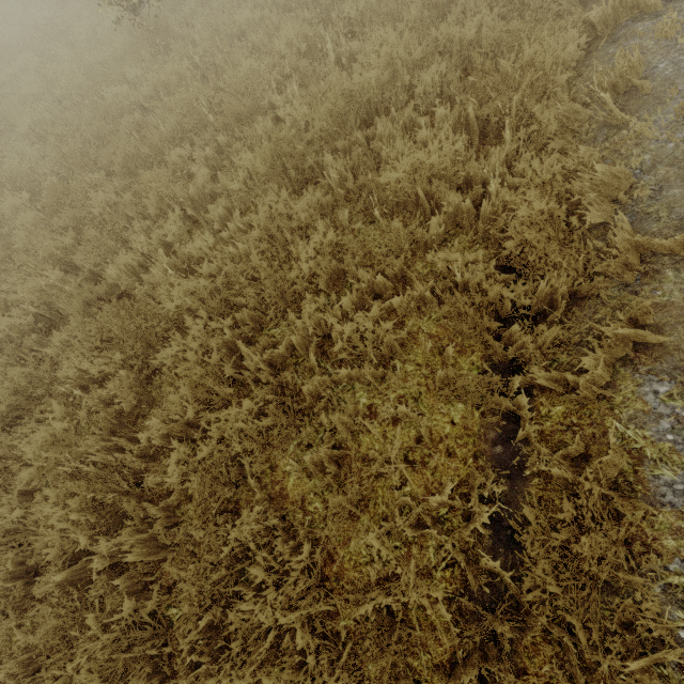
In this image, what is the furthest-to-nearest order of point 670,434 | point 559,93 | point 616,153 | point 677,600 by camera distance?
point 559,93 > point 616,153 > point 670,434 > point 677,600

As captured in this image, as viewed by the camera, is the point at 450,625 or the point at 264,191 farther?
the point at 264,191

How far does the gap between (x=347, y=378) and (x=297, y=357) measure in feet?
2.10

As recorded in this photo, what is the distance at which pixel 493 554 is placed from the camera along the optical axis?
2307mm

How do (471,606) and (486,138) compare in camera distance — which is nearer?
(471,606)

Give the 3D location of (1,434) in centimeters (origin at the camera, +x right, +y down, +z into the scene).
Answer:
(-363, 99, 365)

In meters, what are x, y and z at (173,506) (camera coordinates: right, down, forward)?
(-1.51, 1.47, 3.07)

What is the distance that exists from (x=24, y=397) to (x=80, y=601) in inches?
86.9

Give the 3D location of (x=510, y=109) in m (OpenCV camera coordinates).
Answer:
(1.86, -2.56, 3.77)

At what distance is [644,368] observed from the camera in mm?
2279

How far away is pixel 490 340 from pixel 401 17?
4.94 meters

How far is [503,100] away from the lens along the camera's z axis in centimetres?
349

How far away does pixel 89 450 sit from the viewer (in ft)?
10.1

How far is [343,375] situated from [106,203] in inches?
168

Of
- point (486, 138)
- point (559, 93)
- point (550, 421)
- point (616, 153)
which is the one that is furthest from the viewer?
point (486, 138)

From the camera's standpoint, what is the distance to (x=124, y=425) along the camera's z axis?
11.9ft

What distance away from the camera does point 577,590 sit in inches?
71.5

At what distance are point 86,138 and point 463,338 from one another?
7.37 m

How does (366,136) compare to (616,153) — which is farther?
(366,136)

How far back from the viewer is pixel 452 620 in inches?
87.3

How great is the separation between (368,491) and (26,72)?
44.0 feet

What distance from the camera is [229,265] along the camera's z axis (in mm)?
3684

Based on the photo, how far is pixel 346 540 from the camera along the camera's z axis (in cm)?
258
